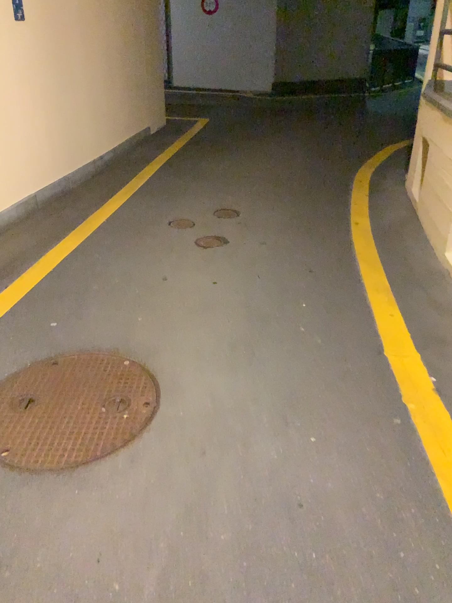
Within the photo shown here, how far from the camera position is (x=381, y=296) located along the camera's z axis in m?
2.64

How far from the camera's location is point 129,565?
58.6 inches

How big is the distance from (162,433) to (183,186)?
3.38 m

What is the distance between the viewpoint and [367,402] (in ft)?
7.04

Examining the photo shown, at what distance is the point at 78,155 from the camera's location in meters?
4.98

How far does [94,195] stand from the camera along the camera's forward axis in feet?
15.4

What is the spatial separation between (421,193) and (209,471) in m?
3.17

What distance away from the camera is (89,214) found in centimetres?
427

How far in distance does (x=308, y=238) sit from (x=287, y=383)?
5.89 ft

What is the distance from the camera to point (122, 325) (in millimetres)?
2729

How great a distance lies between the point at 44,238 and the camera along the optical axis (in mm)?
3854

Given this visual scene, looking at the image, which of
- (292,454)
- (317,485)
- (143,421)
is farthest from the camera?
(143,421)

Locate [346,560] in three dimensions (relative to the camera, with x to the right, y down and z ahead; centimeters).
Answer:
(36, 80, 151)

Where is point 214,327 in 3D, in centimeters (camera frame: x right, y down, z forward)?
(-6, 18, 270)

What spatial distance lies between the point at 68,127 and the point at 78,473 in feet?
12.5

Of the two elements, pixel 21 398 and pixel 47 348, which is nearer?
pixel 21 398

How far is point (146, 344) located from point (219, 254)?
3.88ft

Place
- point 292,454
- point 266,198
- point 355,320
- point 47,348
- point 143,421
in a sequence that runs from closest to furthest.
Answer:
1. point 292,454
2. point 143,421
3. point 47,348
4. point 355,320
5. point 266,198

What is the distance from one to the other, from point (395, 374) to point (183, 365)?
0.99 m

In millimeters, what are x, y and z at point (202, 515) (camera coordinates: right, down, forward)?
(-74, 728, 1648)

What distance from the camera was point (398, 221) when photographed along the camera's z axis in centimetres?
412

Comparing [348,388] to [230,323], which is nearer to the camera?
[348,388]

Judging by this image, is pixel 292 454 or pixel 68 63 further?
pixel 68 63
